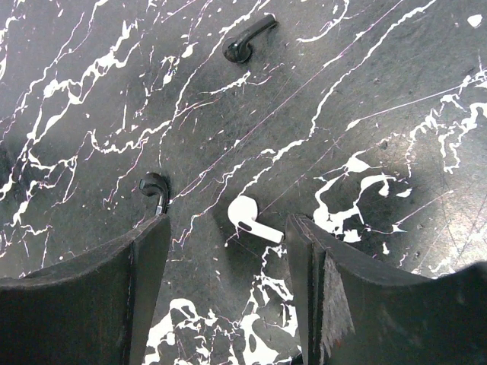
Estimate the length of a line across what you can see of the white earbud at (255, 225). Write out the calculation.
True size ≈ 2.7 cm
Opposite edges: (234, 200), (267, 239)
Apparent size = sqrt((267 - 234)^2 + (239 - 200)^2) = 51 px
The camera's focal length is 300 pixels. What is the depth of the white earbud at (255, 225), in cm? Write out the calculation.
Distance from the camera = focal length * true size / apparent size = 300 * 2.7 / 51 = 15.9 cm
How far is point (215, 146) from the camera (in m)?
0.178
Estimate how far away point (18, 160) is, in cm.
27.7
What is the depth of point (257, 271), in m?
0.164
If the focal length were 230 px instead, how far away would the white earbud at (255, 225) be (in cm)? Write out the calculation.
Distance from the camera = focal length * true size / apparent size = 230 * 2.7 / 51 = 12.2 cm
